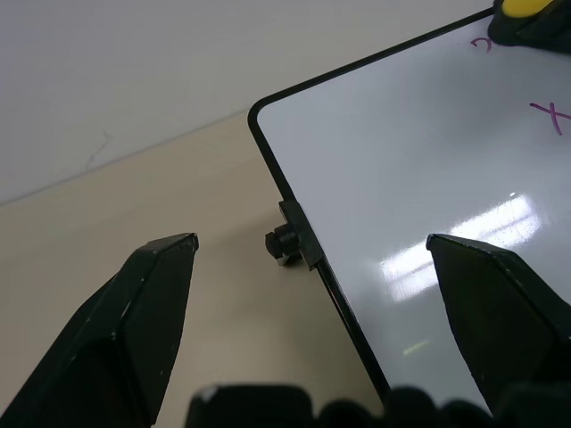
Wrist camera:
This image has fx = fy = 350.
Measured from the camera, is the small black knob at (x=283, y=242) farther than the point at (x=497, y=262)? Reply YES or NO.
YES
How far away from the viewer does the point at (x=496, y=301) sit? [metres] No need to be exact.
0.07 m
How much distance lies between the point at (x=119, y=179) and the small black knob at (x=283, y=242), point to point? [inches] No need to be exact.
12 in
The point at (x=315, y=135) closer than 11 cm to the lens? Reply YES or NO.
NO
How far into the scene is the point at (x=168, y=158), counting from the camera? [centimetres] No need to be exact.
38 cm
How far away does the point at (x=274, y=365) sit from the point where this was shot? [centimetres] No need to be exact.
22 cm
